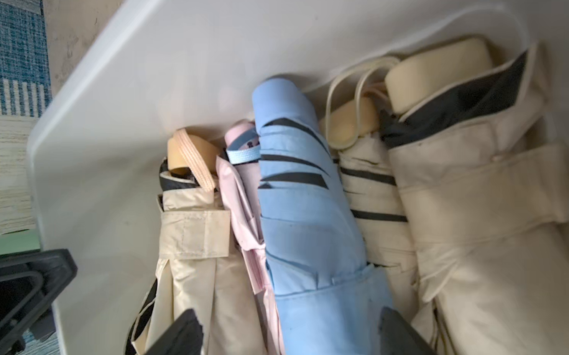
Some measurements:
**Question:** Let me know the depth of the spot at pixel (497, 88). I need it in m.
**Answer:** 0.108 metres

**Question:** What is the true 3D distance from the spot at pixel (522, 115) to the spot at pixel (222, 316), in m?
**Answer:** 0.193 metres

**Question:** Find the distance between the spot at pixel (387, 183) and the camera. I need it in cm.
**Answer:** 15.5 centimetres

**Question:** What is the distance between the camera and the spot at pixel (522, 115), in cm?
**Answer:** 10.7 centimetres

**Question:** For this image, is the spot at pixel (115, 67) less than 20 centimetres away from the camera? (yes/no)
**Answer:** Yes

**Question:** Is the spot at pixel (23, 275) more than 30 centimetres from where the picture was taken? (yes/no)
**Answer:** No

